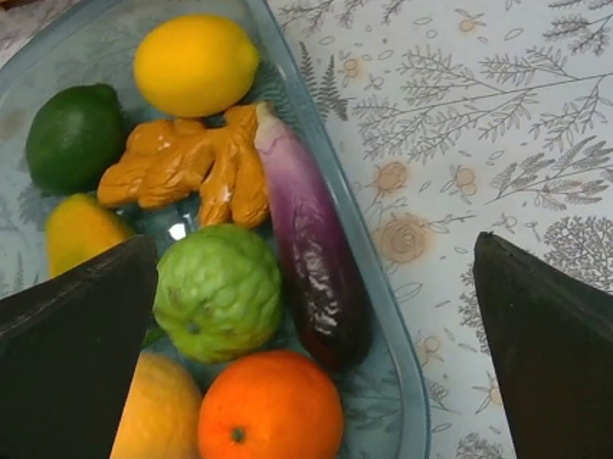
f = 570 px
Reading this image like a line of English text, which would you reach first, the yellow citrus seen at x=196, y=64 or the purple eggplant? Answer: the yellow citrus
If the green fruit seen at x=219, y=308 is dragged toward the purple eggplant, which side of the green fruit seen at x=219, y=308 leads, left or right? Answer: right
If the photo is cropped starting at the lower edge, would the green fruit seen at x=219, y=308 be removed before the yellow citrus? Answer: yes
